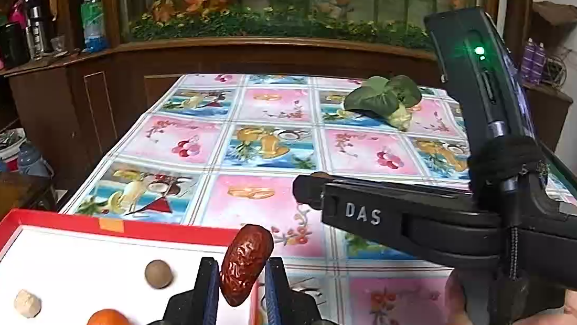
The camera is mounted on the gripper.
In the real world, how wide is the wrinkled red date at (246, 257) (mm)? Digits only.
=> 15
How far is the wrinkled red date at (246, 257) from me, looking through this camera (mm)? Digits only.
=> 118
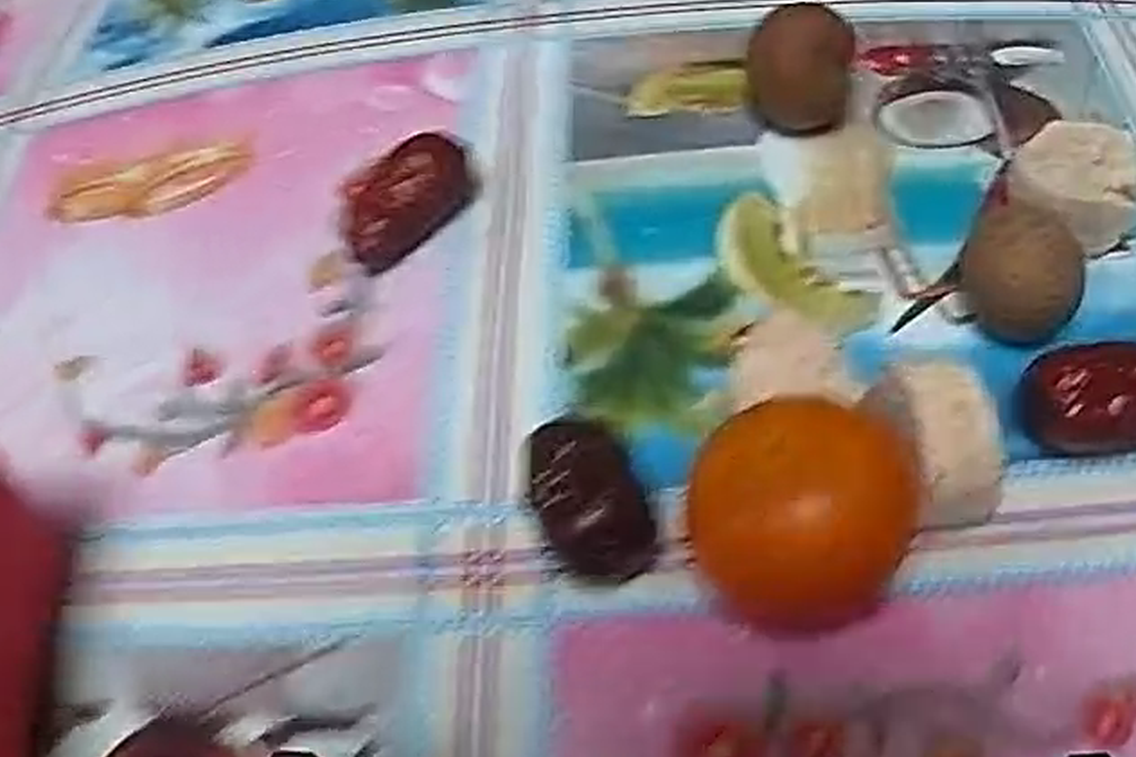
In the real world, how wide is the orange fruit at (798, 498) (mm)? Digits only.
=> 31
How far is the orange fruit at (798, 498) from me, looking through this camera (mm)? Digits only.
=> 145
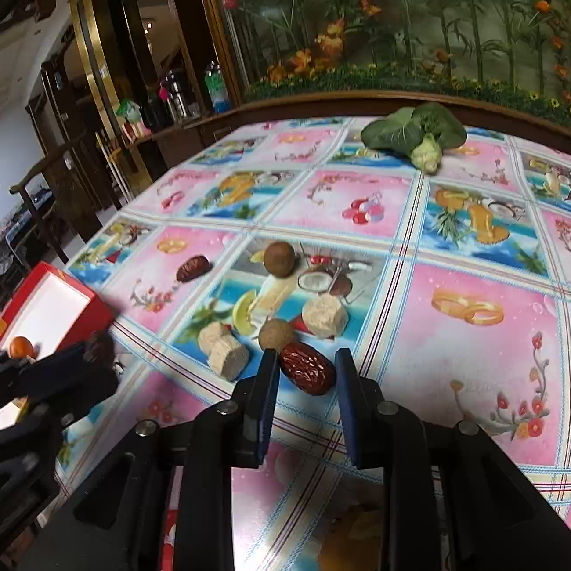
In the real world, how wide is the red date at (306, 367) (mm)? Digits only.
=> 19
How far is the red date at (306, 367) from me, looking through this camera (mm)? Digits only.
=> 117
